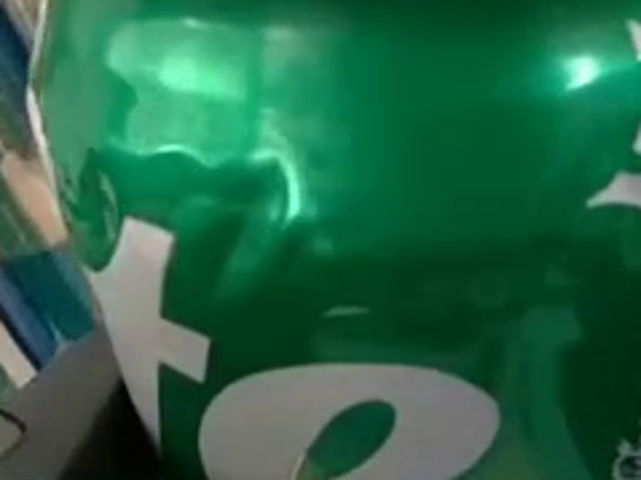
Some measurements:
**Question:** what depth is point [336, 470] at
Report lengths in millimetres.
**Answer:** 70

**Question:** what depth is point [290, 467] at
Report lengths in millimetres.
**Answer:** 71

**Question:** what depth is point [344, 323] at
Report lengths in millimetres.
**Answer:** 61

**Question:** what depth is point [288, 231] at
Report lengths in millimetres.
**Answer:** 59

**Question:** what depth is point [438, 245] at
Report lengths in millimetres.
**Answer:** 58

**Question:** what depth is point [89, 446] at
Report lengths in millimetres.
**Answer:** 72

